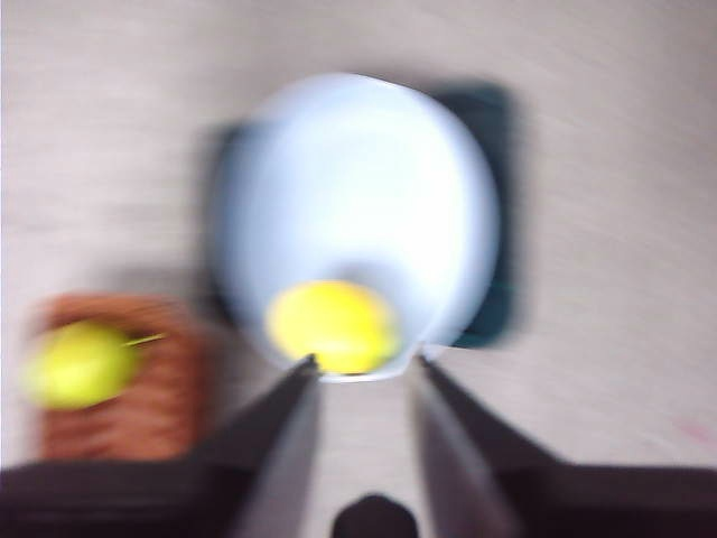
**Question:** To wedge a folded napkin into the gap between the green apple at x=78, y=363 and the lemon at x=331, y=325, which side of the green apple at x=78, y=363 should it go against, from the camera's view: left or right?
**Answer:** Right

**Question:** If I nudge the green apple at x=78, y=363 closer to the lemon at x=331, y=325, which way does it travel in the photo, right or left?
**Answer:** Right

